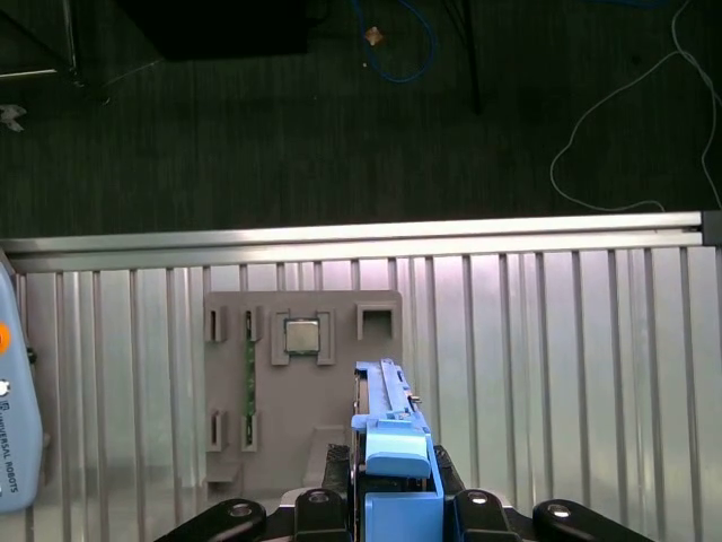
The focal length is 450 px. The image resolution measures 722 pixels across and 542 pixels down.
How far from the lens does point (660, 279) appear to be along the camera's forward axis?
48.0 centimetres

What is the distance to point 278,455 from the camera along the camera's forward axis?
0.462 metres

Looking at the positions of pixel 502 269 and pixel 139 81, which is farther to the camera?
pixel 139 81

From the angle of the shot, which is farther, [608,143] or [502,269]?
[608,143]

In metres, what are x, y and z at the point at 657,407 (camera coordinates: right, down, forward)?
(0.320, 0.142, 0.477)

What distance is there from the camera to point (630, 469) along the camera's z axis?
0.475m

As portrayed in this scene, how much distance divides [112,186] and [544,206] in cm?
126.4

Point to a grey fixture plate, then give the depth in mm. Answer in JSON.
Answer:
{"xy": [299, 385], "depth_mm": 463}

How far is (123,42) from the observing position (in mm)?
1295

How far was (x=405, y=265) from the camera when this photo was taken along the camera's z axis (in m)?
0.477

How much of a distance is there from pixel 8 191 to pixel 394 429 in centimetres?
158.0

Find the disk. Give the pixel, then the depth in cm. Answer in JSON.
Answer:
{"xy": [389, 429], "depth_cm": 13.0}

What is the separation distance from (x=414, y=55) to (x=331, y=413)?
1173 millimetres

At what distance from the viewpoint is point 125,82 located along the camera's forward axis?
129.4cm

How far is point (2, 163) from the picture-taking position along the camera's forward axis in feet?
4.219

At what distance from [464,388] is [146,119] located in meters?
1.246

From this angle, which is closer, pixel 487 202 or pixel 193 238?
pixel 193 238

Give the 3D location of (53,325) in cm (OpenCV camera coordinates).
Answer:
(-32.8, 5.3, 47.1)

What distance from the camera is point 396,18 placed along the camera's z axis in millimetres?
1309
